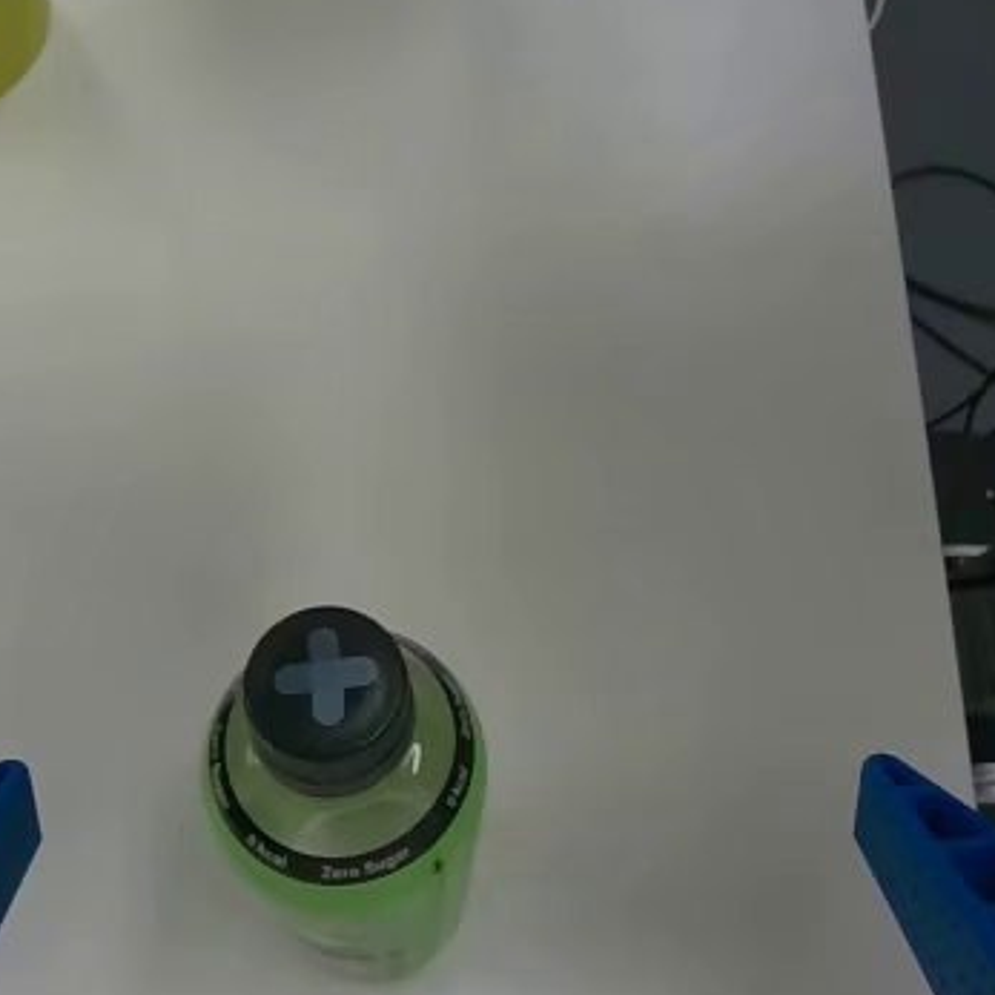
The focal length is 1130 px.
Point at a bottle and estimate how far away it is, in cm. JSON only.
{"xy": [345, 795], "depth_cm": 21.1}
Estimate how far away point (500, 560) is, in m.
0.443
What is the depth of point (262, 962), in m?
0.368
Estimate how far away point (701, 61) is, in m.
0.590
